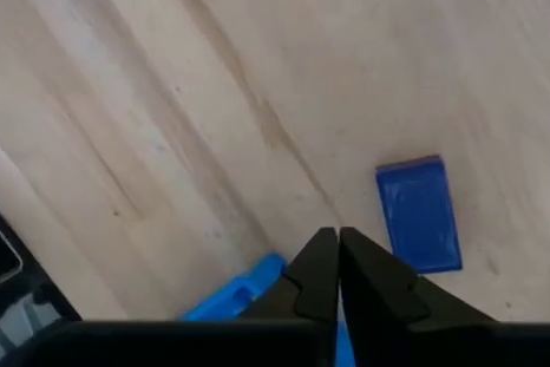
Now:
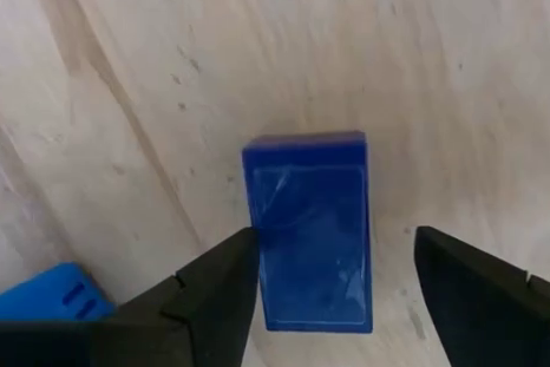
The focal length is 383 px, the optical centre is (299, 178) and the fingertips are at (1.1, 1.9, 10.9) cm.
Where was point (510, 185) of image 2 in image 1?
[532, 170]
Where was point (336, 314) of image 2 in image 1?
[440, 260]
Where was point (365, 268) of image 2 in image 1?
[452, 230]
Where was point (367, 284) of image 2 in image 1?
[455, 240]
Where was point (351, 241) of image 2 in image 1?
[441, 217]
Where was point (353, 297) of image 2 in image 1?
[448, 249]
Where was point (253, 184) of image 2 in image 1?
[384, 194]
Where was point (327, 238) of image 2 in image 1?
[427, 218]
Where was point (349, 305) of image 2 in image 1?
[447, 253]
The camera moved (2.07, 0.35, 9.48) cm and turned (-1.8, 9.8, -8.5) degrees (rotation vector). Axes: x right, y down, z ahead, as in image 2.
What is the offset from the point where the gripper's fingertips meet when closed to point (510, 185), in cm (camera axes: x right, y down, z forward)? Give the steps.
Match in image 1: (532, 170)
Lens distortion: small
Corrected for the turn = (532, 170) rotated by (1.8, -9.8, 8.5) degrees = (450, 186)
Parallax in x = 450 − 510 = -60 px
Pixels from centre = 450 − 299 = 151 px
Depth = (focal length × move right − pixels from centre × move ahead) / parallax = (383 × 2.07 − 151 × 9.48) / (-60) = (792.81 − 1431.48) / (-60) = -638.67 / (-60) = 10.6 cm
Right of the camera = (x − centre x) × depth / focal length = (510 − 299) × 10.6 / 383 = 5.8 cm
Down from the camera = (y − centre y) × depth / focal length = (185 − 178) × 10.6 / 383 = 0.2 cm
From the fingertips = (right, down, depth) − fingertips = (5.8, 0.2, 10.6) − (1.1, 1.9, 10.9) = (4.7, -1.7, -0.3) cm
Between the fingers? maybe
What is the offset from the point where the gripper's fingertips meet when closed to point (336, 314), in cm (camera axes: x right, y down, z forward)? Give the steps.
Match in image 1: (440, 260)
Lens distortion: small
Corrected for the turn = (440, 260) rotated by (1.8, -9.8, 8.5) degrees = (357, 258)
Parallax in y = 258 − 314 = -56 px
Pixels from centre = 258 − 178 = 80 px
Depth = (focal length × move down − pixels from centre × move ahead) / parallax = (383 × 0.35 − 80 × 9.48) / (-56) = (134.05 − 758.4) / (-56) = -624.35 / (-56) = 11.1 cm
Right of the camera = (x − centre x) × depth / focal length = (336 − 299) × 11.1 / 383 = 1.1 cm
Down from the camera = (y − centre y) × depth / focal length = (314 − 178) × 11.1 / 383 = 3.9 cm
From the fingertips = (right, down, depth) − fingertips = (1.1, 3.9, 11.1) − (1.1, 1.9, 10.9) = (0.0, 2.0, 0.2) cm
Between the fingers? no
